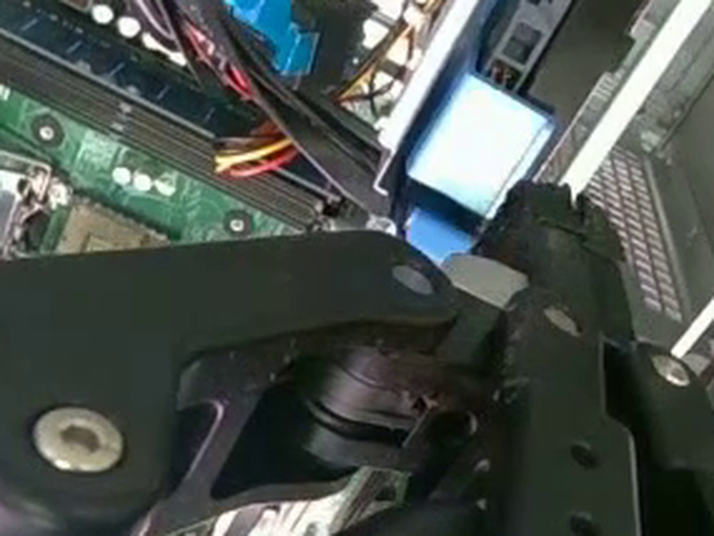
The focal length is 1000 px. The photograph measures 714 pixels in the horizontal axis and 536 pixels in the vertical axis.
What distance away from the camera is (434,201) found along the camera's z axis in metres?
0.217

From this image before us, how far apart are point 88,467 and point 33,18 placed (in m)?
0.301

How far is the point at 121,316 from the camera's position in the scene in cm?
8.6

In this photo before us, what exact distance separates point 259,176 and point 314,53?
0.674ft

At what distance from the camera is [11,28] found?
1.092 feet

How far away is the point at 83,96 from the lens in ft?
1.187

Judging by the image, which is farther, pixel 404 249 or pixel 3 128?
pixel 3 128

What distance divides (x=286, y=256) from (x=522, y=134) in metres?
0.113

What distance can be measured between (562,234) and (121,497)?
9.5 centimetres

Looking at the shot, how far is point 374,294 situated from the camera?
106 mm

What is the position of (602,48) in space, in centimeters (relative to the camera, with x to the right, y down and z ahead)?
(5.0, -4.4, 19.9)

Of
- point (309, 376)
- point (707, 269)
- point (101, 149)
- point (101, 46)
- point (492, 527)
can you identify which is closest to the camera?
point (492, 527)

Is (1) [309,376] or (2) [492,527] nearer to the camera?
(2) [492,527]

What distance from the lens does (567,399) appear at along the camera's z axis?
0.318ft

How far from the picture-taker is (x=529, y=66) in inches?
7.99

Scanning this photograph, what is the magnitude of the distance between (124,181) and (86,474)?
31.8 cm

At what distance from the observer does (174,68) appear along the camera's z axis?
1.153 feet

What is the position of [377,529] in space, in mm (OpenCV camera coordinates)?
(2, 22, 82)

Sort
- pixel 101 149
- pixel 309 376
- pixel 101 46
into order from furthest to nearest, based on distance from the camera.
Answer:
pixel 101 149 > pixel 101 46 > pixel 309 376

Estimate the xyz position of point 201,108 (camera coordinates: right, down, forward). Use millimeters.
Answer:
(-51, -54, 349)

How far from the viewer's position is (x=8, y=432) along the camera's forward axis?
0.230ft

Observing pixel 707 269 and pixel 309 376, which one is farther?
pixel 707 269

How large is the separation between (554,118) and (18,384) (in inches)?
5.96
